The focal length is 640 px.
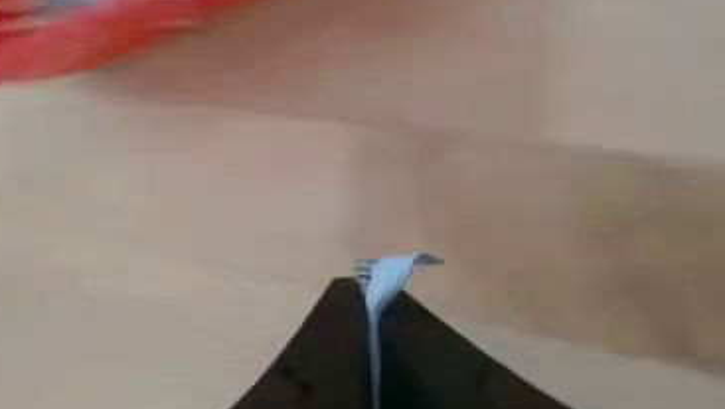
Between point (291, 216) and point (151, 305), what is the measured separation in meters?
0.061

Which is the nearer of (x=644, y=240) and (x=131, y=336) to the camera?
(x=644, y=240)

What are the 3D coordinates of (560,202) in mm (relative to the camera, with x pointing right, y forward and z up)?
(48, 161, 0)

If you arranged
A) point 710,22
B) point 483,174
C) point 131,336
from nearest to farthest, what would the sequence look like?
1. point 710,22
2. point 483,174
3. point 131,336

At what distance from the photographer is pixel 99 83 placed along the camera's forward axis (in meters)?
0.209

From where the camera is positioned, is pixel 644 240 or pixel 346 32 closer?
pixel 644 240

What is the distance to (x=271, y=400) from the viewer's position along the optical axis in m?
0.063

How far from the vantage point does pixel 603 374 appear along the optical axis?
0.159 metres

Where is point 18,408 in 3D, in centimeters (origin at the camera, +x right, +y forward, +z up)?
(-13.1, 23.5, -7.8)

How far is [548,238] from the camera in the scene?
6.38 inches

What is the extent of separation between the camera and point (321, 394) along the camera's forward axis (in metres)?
0.064

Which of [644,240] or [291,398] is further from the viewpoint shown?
[644,240]

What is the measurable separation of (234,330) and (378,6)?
10.5 centimetres

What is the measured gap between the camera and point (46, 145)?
218mm

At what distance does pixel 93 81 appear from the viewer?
0.209 m

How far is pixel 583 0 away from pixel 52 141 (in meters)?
0.173

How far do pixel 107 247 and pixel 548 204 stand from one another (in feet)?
0.465

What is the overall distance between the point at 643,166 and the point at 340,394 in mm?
114

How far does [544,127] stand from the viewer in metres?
0.161

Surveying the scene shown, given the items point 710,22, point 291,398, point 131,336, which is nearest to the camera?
point 291,398

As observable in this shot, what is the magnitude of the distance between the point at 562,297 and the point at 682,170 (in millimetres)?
40

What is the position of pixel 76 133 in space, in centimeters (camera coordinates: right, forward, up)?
(-9.8, 21.3, 2.4)

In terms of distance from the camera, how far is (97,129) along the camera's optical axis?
8.26 inches
